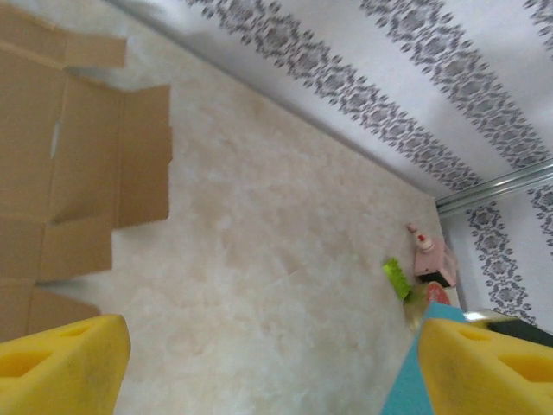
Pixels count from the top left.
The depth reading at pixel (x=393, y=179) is 0.708 metres.
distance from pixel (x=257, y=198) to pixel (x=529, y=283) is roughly 0.641 metres
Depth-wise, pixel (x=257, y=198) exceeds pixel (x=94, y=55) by 0.102 metres.
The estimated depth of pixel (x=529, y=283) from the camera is 0.699 metres.
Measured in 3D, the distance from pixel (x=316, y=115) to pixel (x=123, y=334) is 0.544 metres.
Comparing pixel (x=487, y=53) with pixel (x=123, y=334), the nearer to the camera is pixel (x=123, y=334).
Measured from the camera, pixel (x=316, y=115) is 0.585 metres away.
